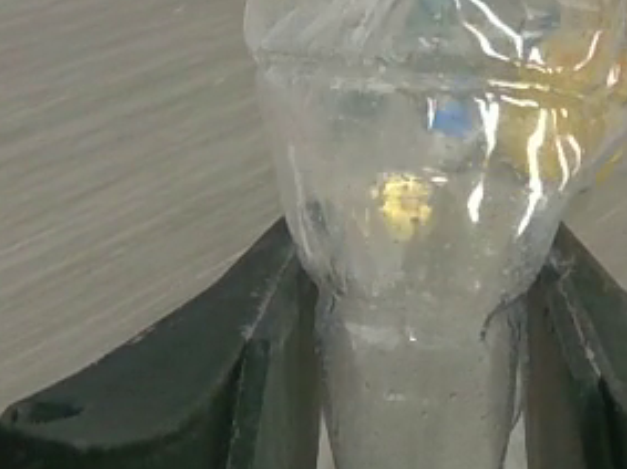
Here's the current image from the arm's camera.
Guess how far pixel column 559, row 122 is from the lens. Measure in centimetres. Tell me briefly. -> Estimated at 10.3 centimeters.
Quick one: depth of pixel column 171, row 180 (centimetres)? Answer in a sentence. -> It's 45.8 centimeters away.
Distance of pixel column 368, row 253 from camera < 26 centimeters? -> Yes
Between pixel column 98, row 341 and pixel column 519, row 23, which is nearer the lens? Answer in a sentence. -> That's pixel column 519, row 23.
Distance of pixel column 490, row 439 from the lens (centimetres)? Tell me briefly. -> Approximately 11.1 centimeters.
What is the distance between pixel column 519, row 23 and pixel column 98, row 341, measured point to point (centimetres)? Tell me briefly. -> Roughly 32.2 centimeters.
Estimate the real-world distance between pixel column 490, row 439 and pixel column 559, row 122. Measure in centimetres. Tell me briefly. -> Straight line: 3.7 centimeters.
What's the depth to pixel column 153, row 175 (centimetres)? Answer in a sentence. -> The camera is 45.7 centimeters from pixel column 153, row 175.
